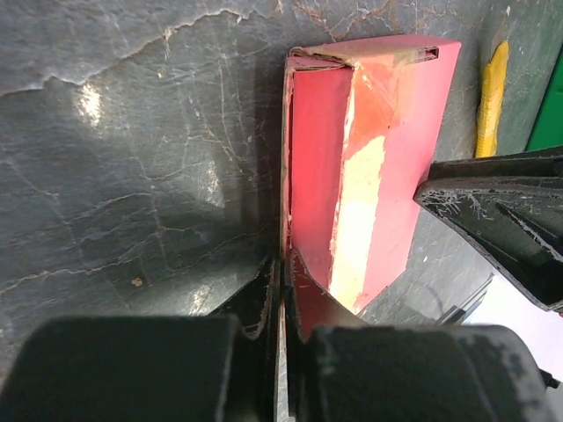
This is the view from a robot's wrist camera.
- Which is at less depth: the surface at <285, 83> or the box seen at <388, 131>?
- The surface at <285, 83>
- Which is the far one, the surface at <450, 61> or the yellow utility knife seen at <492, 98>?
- The yellow utility knife seen at <492, 98>
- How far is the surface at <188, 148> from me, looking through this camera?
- 0.102m
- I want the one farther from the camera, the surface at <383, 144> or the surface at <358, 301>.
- The surface at <358, 301>
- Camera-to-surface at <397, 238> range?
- 0.178m
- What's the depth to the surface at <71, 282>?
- 0.093m
